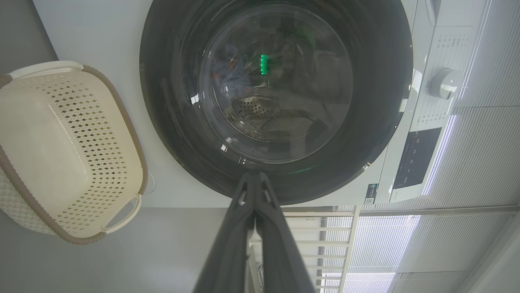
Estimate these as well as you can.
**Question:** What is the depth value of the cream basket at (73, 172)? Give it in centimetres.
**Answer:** 42.6 cm.

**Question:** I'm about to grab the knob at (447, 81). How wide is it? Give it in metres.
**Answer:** 0.054 m.

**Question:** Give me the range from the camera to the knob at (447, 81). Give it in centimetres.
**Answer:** 33.2 cm.

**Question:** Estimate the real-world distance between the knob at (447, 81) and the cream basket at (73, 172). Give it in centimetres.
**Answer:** 77.4 cm.

